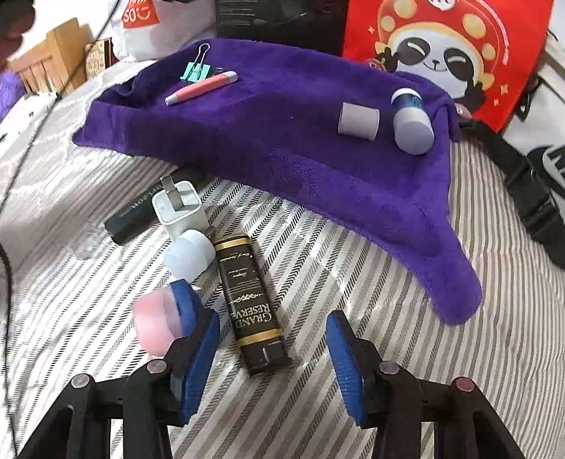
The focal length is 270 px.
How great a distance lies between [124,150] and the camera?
0.207m

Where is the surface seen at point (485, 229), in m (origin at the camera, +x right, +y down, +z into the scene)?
(0.171, -0.003, 0.177)

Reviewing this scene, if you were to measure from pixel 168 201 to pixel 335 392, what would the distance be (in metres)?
0.136

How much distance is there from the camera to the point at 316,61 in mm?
272

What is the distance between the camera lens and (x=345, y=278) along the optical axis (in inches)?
5.76

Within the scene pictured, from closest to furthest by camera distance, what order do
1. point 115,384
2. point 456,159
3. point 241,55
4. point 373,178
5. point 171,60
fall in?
point 115,384 → point 373,178 → point 456,159 → point 171,60 → point 241,55

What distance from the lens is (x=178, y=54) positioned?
0.908 feet

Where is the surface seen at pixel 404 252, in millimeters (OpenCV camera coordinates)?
(72, 13, 146)

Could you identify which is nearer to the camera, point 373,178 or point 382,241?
point 382,241

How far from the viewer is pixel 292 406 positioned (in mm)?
107

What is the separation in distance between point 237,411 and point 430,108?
30.4cm

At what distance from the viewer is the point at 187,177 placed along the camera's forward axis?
0.175m

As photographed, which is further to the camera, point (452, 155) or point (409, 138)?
point (452, 155)

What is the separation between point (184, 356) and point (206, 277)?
0.228 ft

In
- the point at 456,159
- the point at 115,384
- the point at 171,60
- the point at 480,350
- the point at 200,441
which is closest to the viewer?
the point at 115,384

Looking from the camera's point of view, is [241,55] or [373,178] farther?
[241,55]

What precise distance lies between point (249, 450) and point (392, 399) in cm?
8.1

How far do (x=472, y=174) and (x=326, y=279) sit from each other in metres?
0.204

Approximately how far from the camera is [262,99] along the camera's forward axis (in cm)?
24.9

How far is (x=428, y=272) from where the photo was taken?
5.36 inches

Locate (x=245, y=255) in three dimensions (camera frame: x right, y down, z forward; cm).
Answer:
(-2.0, 1.4, 14.3)

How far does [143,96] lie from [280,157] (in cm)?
21.5

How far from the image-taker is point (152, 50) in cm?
34.1
